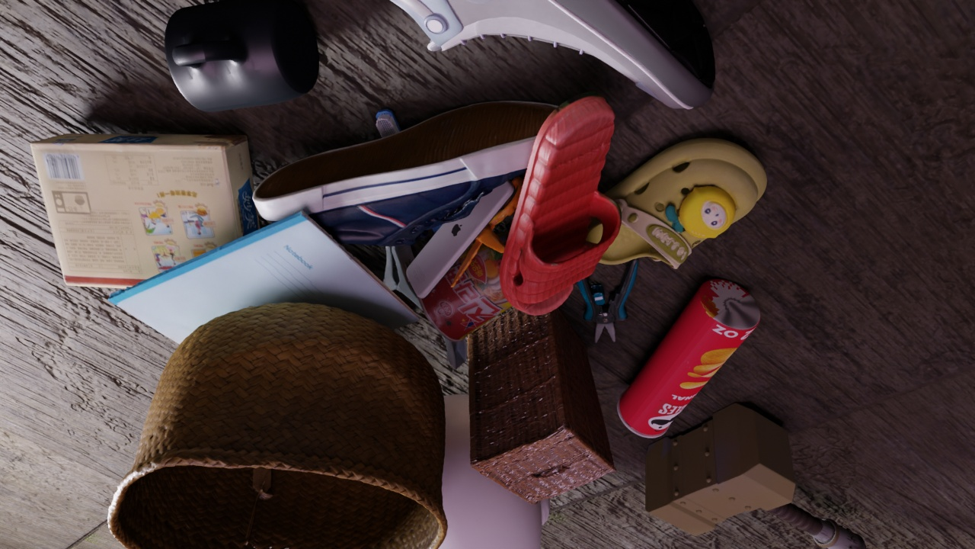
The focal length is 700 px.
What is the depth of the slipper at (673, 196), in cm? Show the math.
Edge pixels: (599, 262), (746, 149)
Actual span across the line of sight ≈ 16.9 cm
Span in pixels = √((746 - 599)² + (262 - 149)²) = 185 px
Distance from the camera = focal length · actual span / span in pixels = 700 · 16.9 / 185 = 63.9 cm
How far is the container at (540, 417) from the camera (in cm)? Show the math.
Edge pixels: (540, 315), (540, 501)
Actual span across the line of sight ≈ 20.5 cm
Span in pixels = 501 - 315 = 186 px
Distance from the camera = focal length · actual span / span in pixels = 700 · 20.5 / 186 = 77.2 cm
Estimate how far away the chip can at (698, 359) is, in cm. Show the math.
Edge pixels: (744, 288), (625, 426)
Actual span across the line of sight ≈ 20.5 cm
Span in pixels = √((744 - 625)² + (426 - 288)²) = 182 px
Distance from the camera = focal length · actual span / span in pixels = 700 · 20.5 / 182 = 78.8 cm
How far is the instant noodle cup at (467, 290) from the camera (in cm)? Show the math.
Edge pixels: (422, 305), (501, 254)
Actual span across the line of sight ≈ 9.7 cm
Span in pixels = √((501 - 422)² + (305 - 254)²) = 94 px
Distance from the camera = focal length · actual span / span in pixels = 700 · 9.7 / 94 = 72.2 cm
